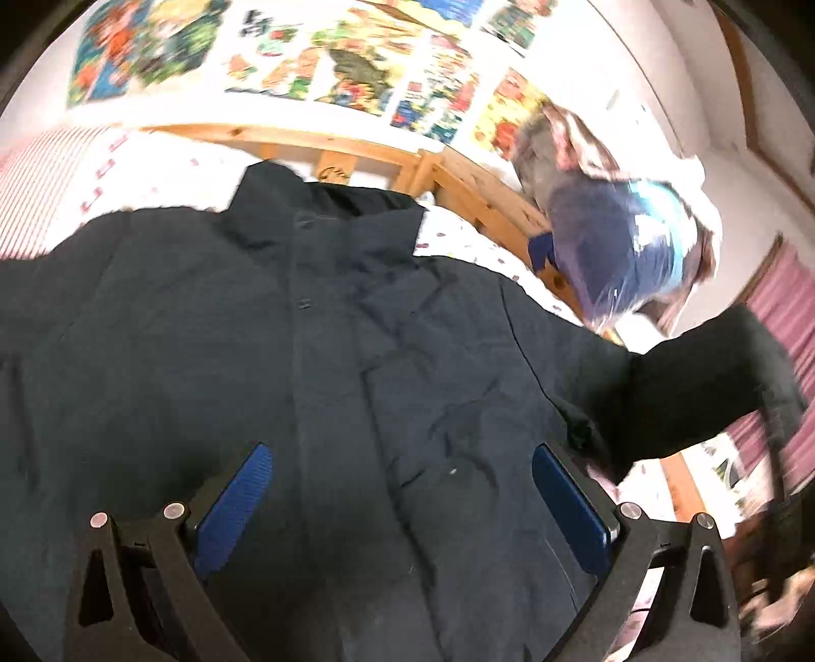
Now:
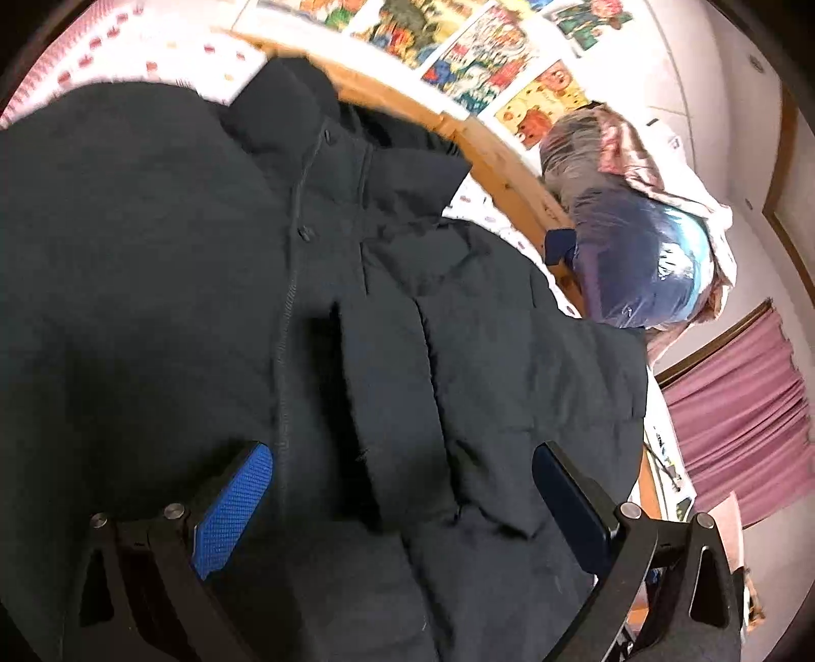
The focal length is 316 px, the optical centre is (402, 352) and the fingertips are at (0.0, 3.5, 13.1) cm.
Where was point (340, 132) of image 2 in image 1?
[312, 217]
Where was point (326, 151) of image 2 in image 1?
[305, 236]
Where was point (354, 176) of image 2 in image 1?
[329, 251]
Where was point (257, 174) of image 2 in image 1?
[255, 265]
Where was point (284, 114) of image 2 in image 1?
[266, 215]
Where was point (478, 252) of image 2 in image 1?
[447, 282]
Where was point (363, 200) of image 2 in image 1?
[342, 266]
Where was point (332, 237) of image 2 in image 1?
[322, 302]
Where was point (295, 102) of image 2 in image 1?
[271, 202]
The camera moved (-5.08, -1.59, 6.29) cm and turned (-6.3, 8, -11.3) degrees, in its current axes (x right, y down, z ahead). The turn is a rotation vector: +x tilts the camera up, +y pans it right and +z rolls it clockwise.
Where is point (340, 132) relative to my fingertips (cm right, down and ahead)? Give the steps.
In image 1: (312, 217)
Lens distortion: too large to triangulate
Estimated depth ≈ 20.3 cm
Right of the camera ≈ -4.9 cm
Down from the camera ≈ -17.6 cm
From the fingertips = (right, down, depth) - fingertips = (-4.9, -17.6, 20.3) - (0.0, 3.5, 13.1) = (-4.9, -21.1, 7.2) cm
Would closing now pinch that exact spot? no
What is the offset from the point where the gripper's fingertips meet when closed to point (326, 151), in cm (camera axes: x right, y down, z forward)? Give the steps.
In image 1: (305, 236)
Lens distortion: too large to triangulate
Estimated depth ≈ 19.9 cm
Right of the camera ≈ -5.7 cm
Down from the camera ≈ -15.3 cm
From the fingertips = (right, down, depth) - fingertips = (-5.7, -15.3, 19.9) - (0.0, 3.5, 13.1) = (-5.7, -18.8, 6.8) cm
Would closing now pinch that exact spot? no
